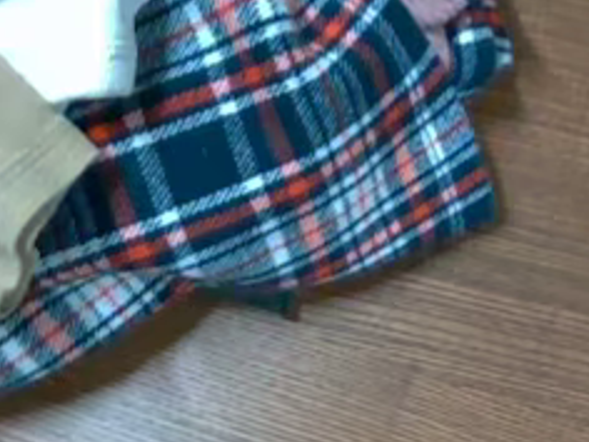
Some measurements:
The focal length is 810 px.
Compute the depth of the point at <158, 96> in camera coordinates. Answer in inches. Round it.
9 inches
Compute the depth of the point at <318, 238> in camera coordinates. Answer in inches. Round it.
10 inches
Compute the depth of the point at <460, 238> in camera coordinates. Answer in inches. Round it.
12 inches
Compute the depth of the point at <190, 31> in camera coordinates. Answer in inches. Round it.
9 inches
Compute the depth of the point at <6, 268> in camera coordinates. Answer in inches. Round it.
9 inches
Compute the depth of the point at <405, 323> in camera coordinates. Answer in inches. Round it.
11 inches
